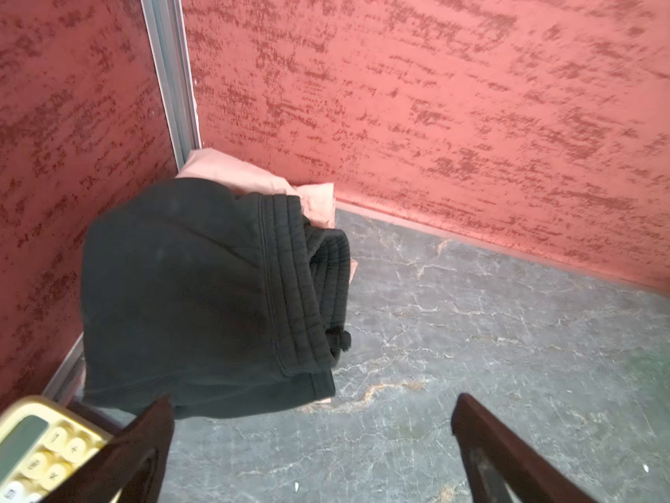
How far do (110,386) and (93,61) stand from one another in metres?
0.291

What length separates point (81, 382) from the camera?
0.271 m

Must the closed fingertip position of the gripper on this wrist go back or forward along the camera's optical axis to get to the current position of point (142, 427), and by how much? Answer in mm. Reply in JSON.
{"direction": "back", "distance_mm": 19}

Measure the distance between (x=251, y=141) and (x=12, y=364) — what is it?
389 mm

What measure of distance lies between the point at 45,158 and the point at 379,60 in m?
0.370

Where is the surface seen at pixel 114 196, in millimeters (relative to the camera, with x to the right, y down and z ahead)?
(-281, -65, 336)

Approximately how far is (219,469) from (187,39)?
0.478m

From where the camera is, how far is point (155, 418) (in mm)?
81

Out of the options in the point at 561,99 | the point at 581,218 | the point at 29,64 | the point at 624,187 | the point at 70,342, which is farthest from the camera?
the point at 581,218

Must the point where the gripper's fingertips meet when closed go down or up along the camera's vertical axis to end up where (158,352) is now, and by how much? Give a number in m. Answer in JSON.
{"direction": "down", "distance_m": 0.030}

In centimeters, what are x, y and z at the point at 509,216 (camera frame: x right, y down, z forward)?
(30.2, -5.7, 52.0)

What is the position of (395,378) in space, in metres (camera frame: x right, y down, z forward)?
(0.073, 0.147, 0.358)

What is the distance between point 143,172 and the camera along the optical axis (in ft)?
1.270

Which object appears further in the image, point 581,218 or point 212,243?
point 581,218

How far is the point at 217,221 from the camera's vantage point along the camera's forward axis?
27.0 centimetres

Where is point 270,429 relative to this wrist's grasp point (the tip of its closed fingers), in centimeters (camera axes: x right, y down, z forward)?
(-6.1, 12.4, 19.9)

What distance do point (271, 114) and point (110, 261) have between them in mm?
298

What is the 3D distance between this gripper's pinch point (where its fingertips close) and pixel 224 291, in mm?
179

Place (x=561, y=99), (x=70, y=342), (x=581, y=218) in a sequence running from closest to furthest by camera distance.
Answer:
(x=70, y=342)
(x=561, y=99)
(x=581, y=218)

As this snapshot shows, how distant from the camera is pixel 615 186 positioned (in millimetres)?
454

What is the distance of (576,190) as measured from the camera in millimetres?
466

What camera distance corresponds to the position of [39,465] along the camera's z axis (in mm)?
210

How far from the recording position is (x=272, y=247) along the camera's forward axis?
0.892 feet

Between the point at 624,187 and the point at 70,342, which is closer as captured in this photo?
the point at 70,342

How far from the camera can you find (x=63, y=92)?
0.237 metres

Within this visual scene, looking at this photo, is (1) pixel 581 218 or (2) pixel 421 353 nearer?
(2) pixel 421 353

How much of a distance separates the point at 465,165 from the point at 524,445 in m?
0.442
